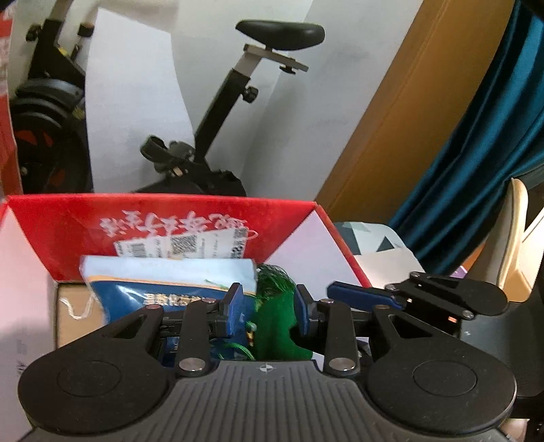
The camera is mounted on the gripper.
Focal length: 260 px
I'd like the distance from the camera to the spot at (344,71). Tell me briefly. The spot at (344,71) lies at roughly 600 millimetres from the camera.
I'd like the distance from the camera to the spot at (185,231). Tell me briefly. The spot at (185,231) lies at roughly 219 millimetres from the camera.
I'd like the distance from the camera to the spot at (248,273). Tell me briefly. The spot at (248,273) lies at roughly 259 millimetres from the camera.
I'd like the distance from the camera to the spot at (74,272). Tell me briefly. The spot at (74,272) lies at roughly 198 millimetres from the camera.
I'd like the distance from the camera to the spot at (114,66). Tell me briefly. The spot at (114,66) lies at roughly 476 millimetres from the camera.
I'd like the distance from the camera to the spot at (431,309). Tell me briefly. The spot at (431,309) lies at roughly 138 millimetres from the camera.
